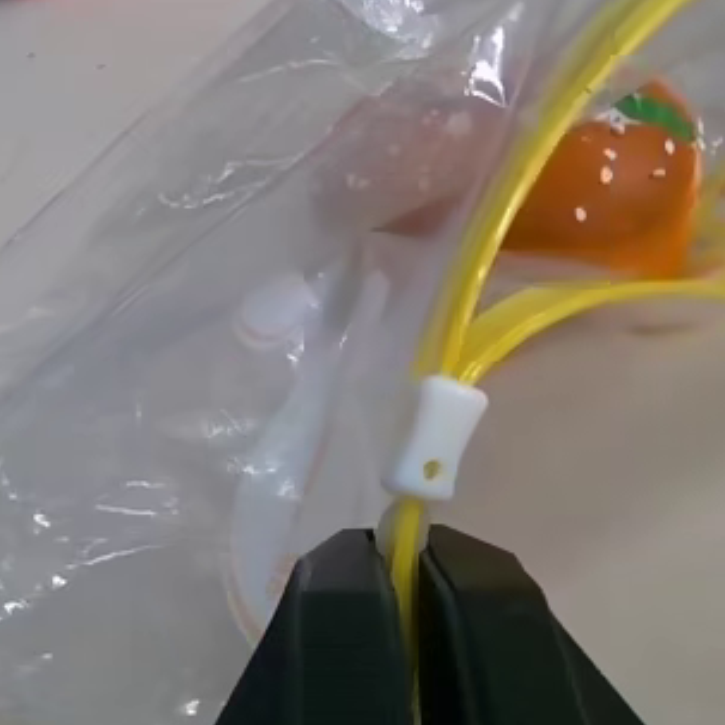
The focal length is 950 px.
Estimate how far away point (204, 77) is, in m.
0.277
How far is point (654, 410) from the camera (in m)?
0.158
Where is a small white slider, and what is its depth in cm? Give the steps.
Position in the image: (429, 431)
Edge pixels: (417, 496), (458, 381)
Size in the image = sqrt((458 - 417)^2 + (496 - 381)^2) = 122 px
Physical size: about 1.1 cm
Distance = focal length * physical size / size in the image = 950 * 1.1 / 122 = 8.6 cm
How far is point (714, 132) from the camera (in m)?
0.188
